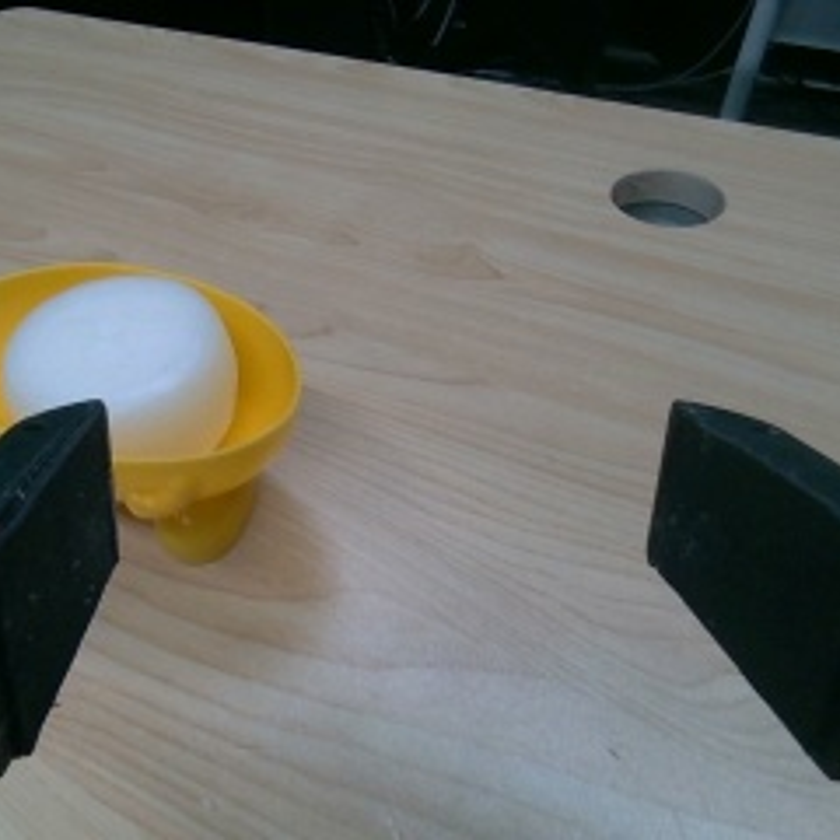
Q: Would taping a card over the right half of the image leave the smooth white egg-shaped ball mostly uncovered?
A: yes
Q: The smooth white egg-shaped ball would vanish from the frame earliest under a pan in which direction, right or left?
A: right
